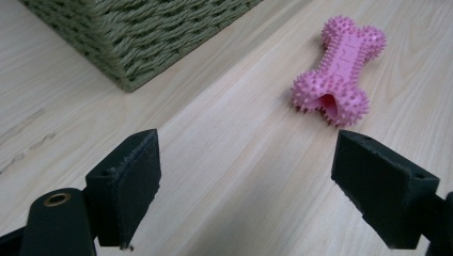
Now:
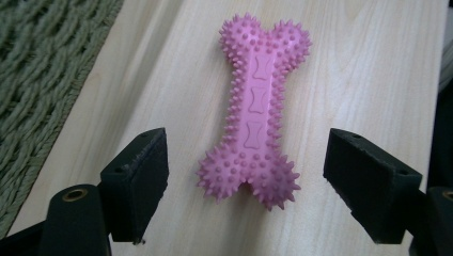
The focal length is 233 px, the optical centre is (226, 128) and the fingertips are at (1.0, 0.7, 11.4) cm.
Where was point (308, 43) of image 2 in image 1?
[384, 42]
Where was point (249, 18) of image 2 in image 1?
[348, 19]
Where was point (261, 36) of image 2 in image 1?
[354, 28]
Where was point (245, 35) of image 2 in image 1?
[344, 24]
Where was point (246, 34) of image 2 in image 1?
[345, 24]
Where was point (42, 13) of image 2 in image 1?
out of view
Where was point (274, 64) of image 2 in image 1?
[360, 43]
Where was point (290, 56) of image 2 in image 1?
[371, 43]
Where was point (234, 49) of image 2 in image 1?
[334, 30]
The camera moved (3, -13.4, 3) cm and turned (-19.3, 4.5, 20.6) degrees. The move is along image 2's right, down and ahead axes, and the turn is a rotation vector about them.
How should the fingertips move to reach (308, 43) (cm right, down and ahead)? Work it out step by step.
In image 1: (384, 42)
Lens distortion: small
Corrected for the turn = (384, 42) rotated by (19.3, -4.5, -20.6) degrees = (332, -119)
Disparity in y = -119 − 43 = -162 px
Pixels from centre = -119 − 128 = -247 px
Depth = (focal length × move down − pixels from centre × move ahead) / disparity = (233 × (-13.4) − (-247) × 3) / (-162) = (-3122.2 − (-741)) / (-162) = -2381.2 / (-162) = 14.7 cm
Right of the camera = (x − centre x) × depth / focal length = (308 − 226) × 14.7 / 233 = 5.2 cm
Down from the camera = (y − centre y) × depth / focal length = (43 − 128) × 14.7 / 233 = -5.4 cm
From the fingertips = (right, down, depth) − fingertips = (5.2, -5.4, 14.7) − (1.0, 0.7, 11.4) = (4.2, -6.1, 3.3) cm
Between the fingers? no
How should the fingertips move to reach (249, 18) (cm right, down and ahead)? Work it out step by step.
In image 1: (348, 19)
Lens distortion: small
Corrected for the turn = (348, 19) rotated by (19.3, -4.5, -20.6) degrees = (285, -139)
Disparity in y = -139 − 18 = -157 px
Pixels from centre = -139 − 128 = -267 px
Depth = (focal length × move down − pixels from centre × move ahead) / disparity = (233 × (-13.4) − (-267) × 3) / (-157) = (-3122.2 − (-801)) / (-157) = -2321.2 / (-157) = 14.8 cm
Right of the camera = (x − centre x) × depth / focal length = (249 − 226) × 14.8 / 233 = 1.5 cm
Down from the camera = (y − centre y) × depth / focal length = (18 − 128) × 14.8 / 233 = -7.0 cm
From the fingertips = (right, down, depth) − fingertips = (1.5, -7.0, 14.8) − (1.0, 0.7, 11.4) = (0.5, -7.7, 3.4) cm
Between the fingers? no
